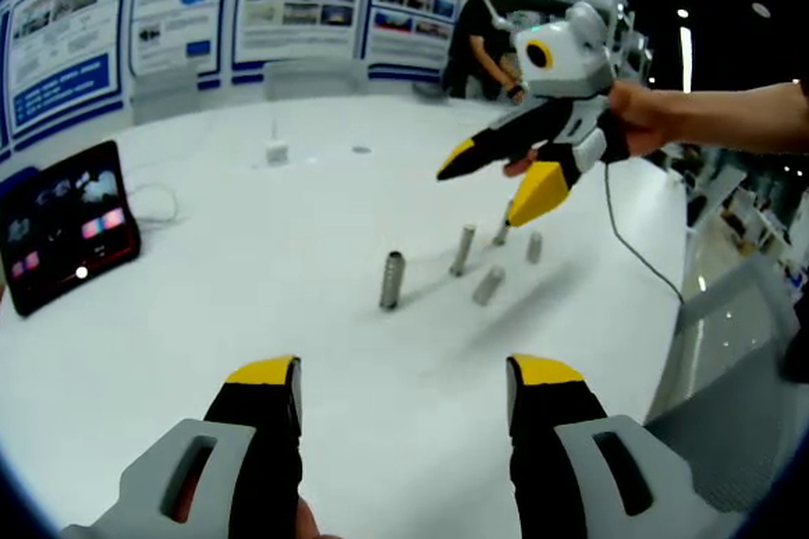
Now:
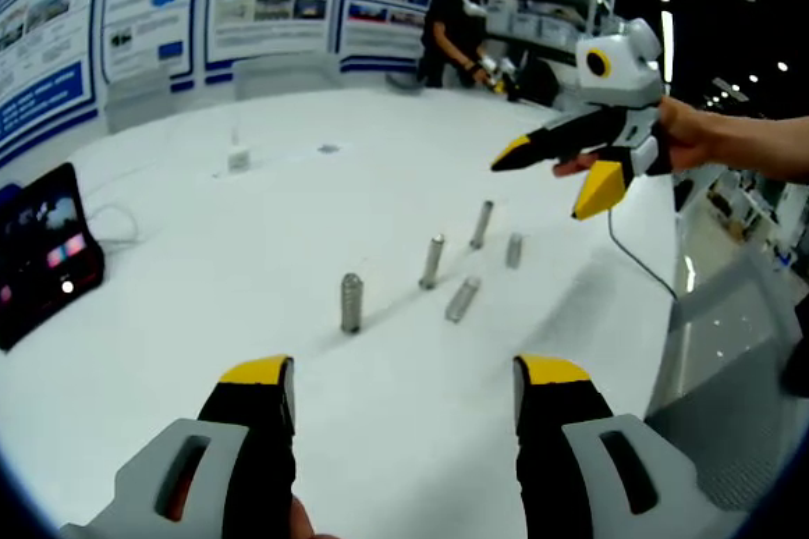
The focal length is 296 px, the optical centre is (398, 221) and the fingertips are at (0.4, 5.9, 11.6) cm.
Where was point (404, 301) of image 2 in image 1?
[436, 285]
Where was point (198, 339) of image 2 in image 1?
[234, 317]
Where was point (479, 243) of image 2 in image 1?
[502, 240]
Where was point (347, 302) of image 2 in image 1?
[388, 279]
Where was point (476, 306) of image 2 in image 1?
[500, 296]
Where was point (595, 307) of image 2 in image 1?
[606, 305]
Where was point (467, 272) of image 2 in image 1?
[492, 263]
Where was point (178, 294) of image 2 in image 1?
[217, 272]
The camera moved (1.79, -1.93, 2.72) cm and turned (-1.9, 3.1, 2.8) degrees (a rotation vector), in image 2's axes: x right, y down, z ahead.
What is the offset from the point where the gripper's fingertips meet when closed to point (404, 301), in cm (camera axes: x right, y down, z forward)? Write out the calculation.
Same point in image 1: (436, 285)
Lens distortion: small
Corrected for the turn = (436, 285) rotated by (1.9, -3.1, -2.8) degrees = (422, 273)
Disparity in y = 273 - 301 = -28 px
Pixels from centre = 273 - 221 = 52 px
Depth = (focal length * move down - pixels from centre * move ahead) / disparity = (296 * (-1.93) - 52 * 2.72) / (-28) = (-571.28 - 141.44) / (-28) = -712.72 / (-28) = 25.5 cm
Right of the camera = (x - centre x) * depth / focal length = (404 - 398) * 25.5 / 296 = 0.5 cm
Down from the camera = (y - centre y) * depth / focal length = (301 - 221) * 25.5 / 296 = 6.9 cm
Offset = (right, down, depth) - fingertips = (0.5, 6.9, 25.5) - (0.4, 5.9, 11.6) = (0.1, 1.0, 13.9) cm
If I closed now, would that point be between the fingertips? no
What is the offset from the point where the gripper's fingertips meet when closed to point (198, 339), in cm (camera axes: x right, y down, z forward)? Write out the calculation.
Same point in image 1: (234, 317)
Lens distortion: too large to triangulate
Estimated depth ≈ 18.5 cm
Right of the camera ≈ -16.2 cm
Down from the camera ≈ 9.5 cm
Offset = (right, down, depth) - fingertips = (-16.2, 9.5, 18.5) - (0.4, 5.9, 11.6) = (-16.6, 3.6, 6.9) cm
If I closed now, would that point be between the fingertips? no
